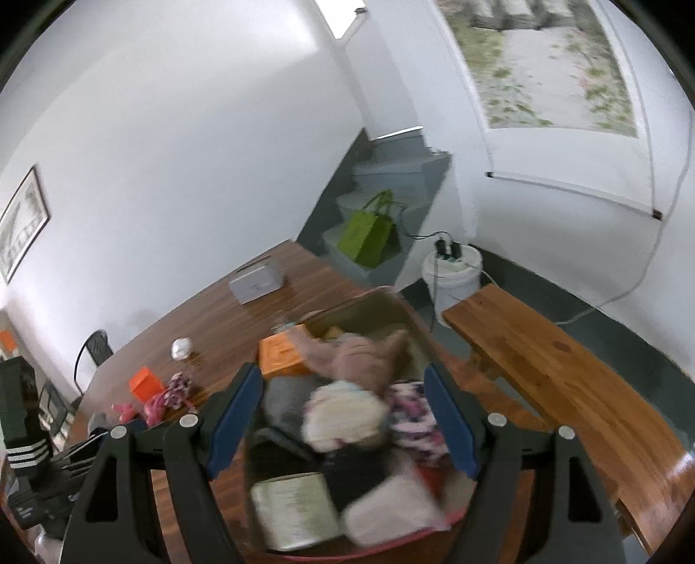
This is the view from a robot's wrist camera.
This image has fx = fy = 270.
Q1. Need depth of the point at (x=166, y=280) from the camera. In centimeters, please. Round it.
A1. 180 cm

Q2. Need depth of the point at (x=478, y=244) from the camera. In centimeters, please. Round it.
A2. 134 cm

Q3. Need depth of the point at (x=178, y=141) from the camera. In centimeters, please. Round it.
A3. 142 cm

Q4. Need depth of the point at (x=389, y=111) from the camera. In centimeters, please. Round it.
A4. 147 cm

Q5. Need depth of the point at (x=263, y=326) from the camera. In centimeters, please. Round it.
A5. 47 cm

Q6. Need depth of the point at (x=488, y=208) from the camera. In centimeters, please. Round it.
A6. 111 cm

